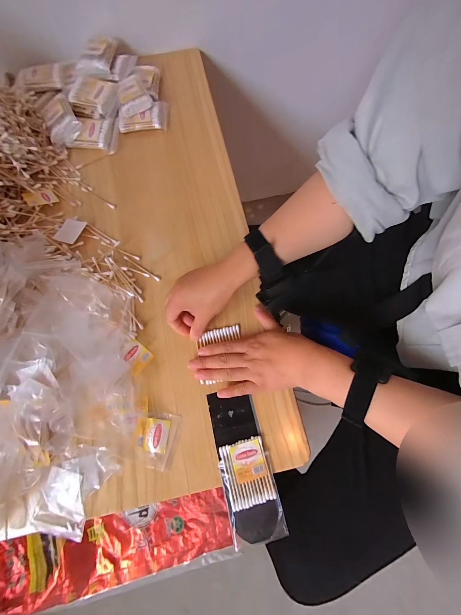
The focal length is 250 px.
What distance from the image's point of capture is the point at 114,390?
34.2 centimetres

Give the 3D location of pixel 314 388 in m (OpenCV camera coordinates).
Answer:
(0.097, 0.093, 0.290)

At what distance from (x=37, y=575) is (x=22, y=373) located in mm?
802

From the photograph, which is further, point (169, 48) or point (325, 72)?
point (325, 72)

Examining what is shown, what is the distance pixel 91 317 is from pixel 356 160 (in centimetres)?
36.3

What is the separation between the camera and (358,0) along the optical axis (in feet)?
1.478

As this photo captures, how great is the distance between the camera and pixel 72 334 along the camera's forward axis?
336 millimetres

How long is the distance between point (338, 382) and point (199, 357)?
17.9cm

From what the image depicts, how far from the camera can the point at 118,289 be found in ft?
1.227

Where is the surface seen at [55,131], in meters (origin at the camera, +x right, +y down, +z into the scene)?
(-0.304, -0.306, 0.441)

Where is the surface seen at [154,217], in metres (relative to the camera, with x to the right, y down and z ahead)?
(-0.127, -0.150, 0.422)

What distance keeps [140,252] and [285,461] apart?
0.366 meters

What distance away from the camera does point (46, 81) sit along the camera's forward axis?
467 mm

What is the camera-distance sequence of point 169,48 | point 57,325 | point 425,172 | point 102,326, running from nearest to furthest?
point 425,172 → point 57,325 → point 102,326 → point 169,48

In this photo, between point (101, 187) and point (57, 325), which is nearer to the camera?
point (57, 325)

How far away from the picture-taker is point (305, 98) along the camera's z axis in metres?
0.649

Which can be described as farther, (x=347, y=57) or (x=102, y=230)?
(x=347, y=57)

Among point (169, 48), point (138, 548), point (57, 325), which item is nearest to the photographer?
point (57, 325)

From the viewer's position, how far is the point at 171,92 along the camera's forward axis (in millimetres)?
490

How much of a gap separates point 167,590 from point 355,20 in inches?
66.76

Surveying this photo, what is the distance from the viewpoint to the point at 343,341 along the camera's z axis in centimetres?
42.1

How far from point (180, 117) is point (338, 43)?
1.228 feet

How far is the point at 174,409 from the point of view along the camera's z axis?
0.344 metres
